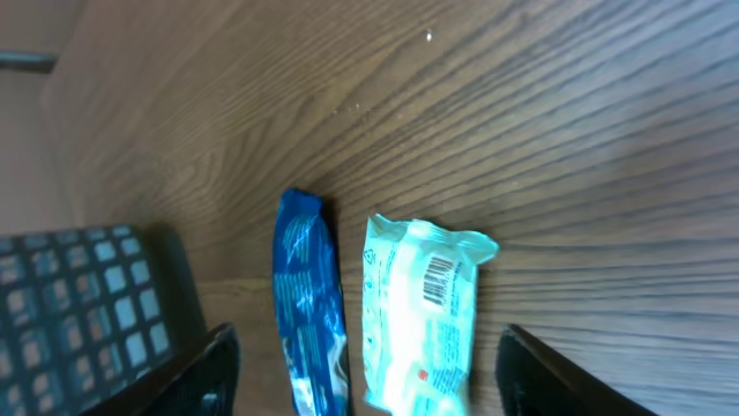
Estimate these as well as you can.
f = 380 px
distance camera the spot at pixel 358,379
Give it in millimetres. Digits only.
283
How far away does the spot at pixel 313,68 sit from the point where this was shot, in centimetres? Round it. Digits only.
25
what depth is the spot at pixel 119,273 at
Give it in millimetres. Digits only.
358
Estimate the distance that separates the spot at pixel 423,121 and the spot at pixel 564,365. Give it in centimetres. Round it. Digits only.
16
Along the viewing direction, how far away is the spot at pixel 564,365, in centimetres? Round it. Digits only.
7
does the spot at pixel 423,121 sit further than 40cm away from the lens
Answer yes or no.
No.
